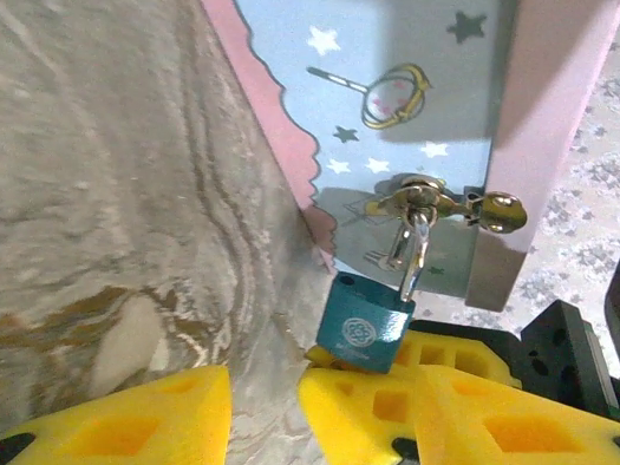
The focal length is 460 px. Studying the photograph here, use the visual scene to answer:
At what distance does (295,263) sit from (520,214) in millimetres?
81

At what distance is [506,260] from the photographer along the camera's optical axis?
15.3 cm

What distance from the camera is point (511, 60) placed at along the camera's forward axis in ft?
0.287

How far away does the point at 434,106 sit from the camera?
10.4 cm

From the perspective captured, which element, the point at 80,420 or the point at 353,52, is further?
the point at 353,52

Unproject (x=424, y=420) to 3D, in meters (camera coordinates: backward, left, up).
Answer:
(-0.086, -0.021, -0.034)

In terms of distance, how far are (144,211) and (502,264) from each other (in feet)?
0.389

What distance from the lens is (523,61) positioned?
0.285ft

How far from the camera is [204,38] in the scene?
98mm

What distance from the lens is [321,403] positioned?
123mm

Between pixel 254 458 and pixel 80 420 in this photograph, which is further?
pixel 254 458

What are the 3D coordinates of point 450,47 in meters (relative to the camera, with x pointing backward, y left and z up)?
(-0.089, -0.028, 0.036)

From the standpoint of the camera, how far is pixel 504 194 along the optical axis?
0.124m

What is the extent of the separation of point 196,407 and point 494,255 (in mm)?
113

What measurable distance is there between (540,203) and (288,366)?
0.112 meters

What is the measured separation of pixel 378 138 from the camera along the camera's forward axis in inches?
4.74
